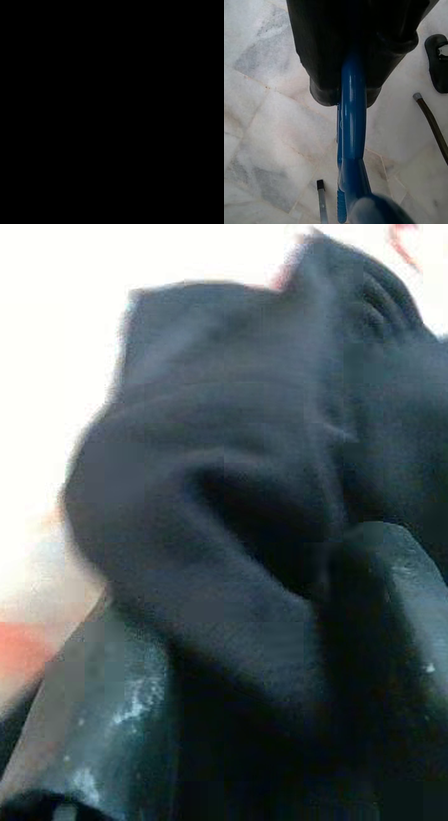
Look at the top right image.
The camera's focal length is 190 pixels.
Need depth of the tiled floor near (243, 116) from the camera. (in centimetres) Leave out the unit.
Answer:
63.6
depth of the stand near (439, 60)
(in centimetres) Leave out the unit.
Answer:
60.4
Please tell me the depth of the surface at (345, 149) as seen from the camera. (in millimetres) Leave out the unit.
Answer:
69
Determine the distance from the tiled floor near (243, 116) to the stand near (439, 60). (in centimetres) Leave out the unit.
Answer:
68.0
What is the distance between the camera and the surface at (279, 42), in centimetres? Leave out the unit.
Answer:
62.3
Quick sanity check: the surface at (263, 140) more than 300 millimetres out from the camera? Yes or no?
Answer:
yes
